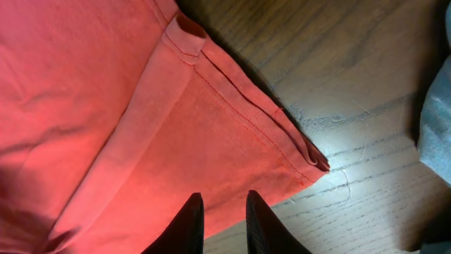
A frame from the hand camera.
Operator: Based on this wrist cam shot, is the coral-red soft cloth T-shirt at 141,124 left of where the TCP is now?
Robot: yes
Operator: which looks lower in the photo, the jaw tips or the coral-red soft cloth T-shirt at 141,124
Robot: the jaw tips
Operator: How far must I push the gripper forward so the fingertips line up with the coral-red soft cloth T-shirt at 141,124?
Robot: approximately 0.111 m
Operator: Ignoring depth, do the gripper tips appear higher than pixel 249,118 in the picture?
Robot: no
